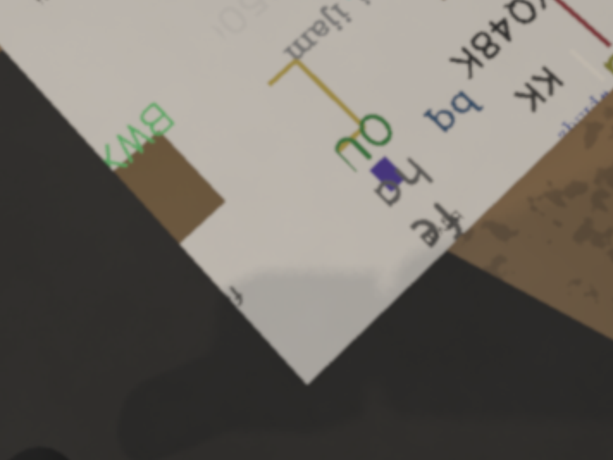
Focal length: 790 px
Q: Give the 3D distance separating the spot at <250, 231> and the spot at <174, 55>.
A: 4.4 cm
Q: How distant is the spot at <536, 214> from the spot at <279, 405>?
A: 6.6 cm
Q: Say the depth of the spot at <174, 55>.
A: 17.8 cm
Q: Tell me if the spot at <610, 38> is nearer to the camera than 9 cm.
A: no
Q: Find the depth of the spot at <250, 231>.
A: 16.8 cm
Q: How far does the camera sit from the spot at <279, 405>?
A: 16.2 cm
